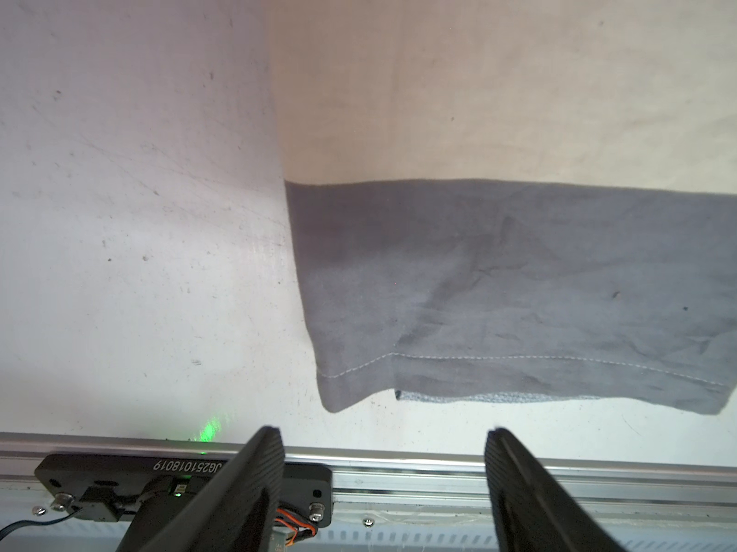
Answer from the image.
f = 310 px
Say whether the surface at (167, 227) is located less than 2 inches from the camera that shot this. nope
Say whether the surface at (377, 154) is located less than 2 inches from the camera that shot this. nope
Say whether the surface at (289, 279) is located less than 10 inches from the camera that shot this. yep
